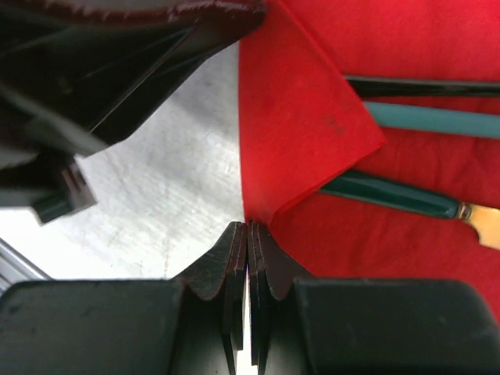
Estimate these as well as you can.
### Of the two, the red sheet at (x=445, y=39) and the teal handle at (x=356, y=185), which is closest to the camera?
the red sheet

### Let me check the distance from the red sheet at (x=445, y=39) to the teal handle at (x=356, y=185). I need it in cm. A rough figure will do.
about 6 cm

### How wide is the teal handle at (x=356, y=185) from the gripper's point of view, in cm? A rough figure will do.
about 1 cm

